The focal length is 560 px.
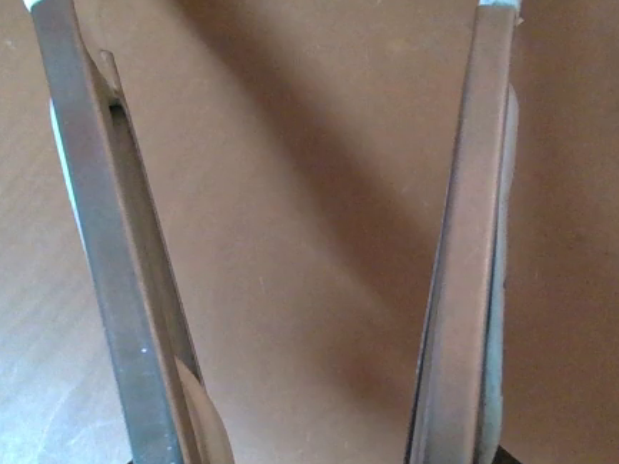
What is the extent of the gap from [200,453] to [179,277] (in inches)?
2.97

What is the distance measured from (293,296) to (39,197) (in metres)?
0.07

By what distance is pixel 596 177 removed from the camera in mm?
157

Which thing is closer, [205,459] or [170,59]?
[205,459]

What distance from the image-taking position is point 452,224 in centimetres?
8.0

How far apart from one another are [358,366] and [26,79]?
0.11 m

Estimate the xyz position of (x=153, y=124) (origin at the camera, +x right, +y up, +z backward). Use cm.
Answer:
(-4.0, 2.8, -14.6)

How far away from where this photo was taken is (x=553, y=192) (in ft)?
0.51

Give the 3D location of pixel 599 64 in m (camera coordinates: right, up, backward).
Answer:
(0.082, 0.047, -0.160)

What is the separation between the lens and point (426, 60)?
0.15m

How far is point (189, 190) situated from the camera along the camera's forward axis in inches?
5.72

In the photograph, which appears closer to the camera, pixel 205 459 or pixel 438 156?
pixel 205 459

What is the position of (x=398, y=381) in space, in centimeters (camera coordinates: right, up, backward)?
(2.4, -4.0, -14.6)

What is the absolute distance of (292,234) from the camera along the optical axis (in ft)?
0.48

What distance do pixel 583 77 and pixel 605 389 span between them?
0.09 meters

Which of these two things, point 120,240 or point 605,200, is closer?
point 120,240

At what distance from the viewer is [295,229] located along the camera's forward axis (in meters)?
0.15

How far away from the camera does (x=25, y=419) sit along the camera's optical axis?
137mm

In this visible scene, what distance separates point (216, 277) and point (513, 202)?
0.08 metres

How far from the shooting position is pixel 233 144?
147 millimetres
